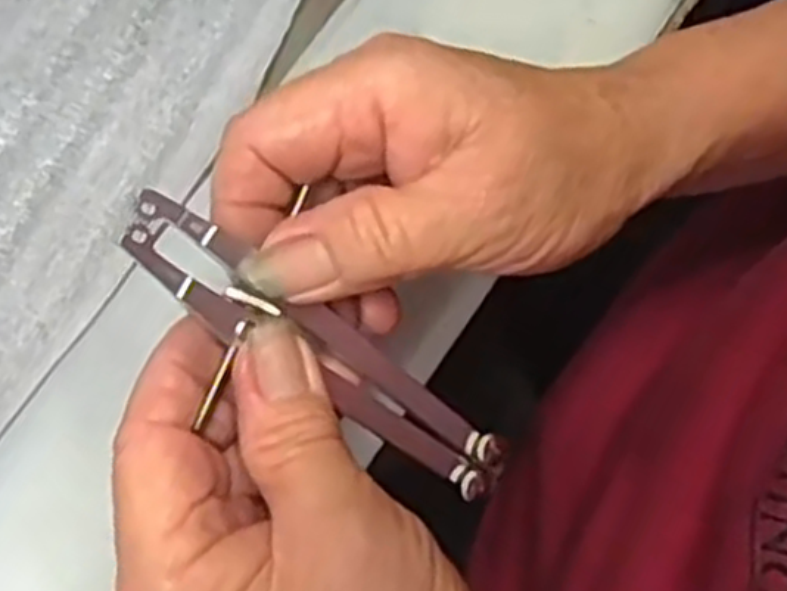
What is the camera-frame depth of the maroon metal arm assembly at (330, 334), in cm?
24.1
